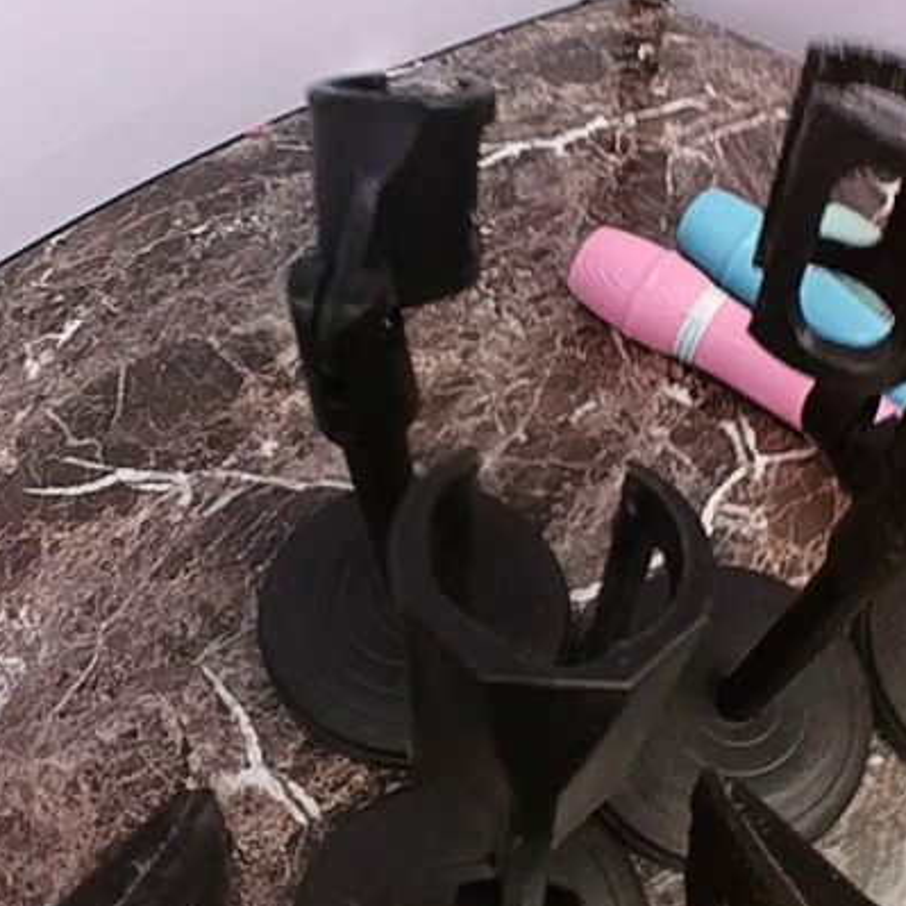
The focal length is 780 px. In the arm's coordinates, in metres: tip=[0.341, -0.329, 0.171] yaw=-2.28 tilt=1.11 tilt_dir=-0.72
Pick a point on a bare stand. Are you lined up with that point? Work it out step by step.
Bare stand: at (516, 711)
Going straight down, the gripper lands at: (458, 830)
Error right in the image: about 0.006 m
Error up in the image: about 0.007 m
Image right, in the arm's axes = (cos(yaw), sin(yaw)) = (cos(-2.28), sin(-2.28)) = (-0.651, -0.759)
Image up, in the arm's axes = (-sin(yaw), cos(yaw)) = (0.759, -0.651)
Move = error right * image right + error up * image up = 0.006 * (-0.651, -0.759) + 0.007 * (0.759, -0.651) = (0.001, -0.009) m
Goal = tip + move = (0.341, -0.329) + (0.001, -0.009) = (0.342, -0.338) m
Distance to move = sqrt(0.001^2 + (-0.009)^2) = 0.009 m
Lined up (within 0.02 m)? 0.009 < 0.02, so yes
